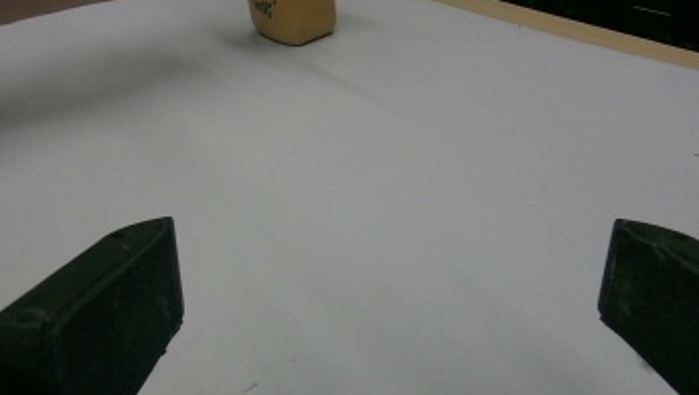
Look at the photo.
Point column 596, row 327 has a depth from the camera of 7.0 in.
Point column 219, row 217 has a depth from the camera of 9.3 in.
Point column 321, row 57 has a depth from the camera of 15.0 in.
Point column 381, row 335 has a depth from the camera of 7.1 in.
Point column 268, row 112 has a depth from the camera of 12.5 in.
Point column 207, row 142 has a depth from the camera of 11.5 in.
